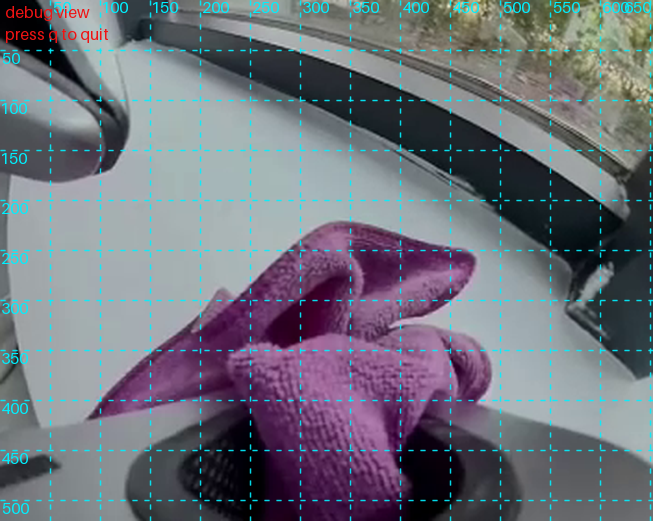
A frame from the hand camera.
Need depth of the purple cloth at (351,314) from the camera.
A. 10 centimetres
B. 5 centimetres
A. 10 centimetres
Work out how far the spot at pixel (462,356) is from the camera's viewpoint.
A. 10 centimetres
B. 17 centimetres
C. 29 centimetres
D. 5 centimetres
A. 10 centimetres
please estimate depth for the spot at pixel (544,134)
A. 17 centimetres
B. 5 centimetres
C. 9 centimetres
A. 17 centimetres
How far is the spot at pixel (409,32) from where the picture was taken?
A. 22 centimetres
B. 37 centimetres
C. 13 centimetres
A. 22 centimetres
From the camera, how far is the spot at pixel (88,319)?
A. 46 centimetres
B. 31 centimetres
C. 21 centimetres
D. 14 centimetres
D. 14 centimetres
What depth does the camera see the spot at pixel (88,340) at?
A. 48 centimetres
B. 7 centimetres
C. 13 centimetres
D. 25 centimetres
C. 13 centimetres
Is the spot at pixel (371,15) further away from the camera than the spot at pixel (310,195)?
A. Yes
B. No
A. Yes
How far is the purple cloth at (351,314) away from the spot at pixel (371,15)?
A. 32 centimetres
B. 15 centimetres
A. 32 centimetres
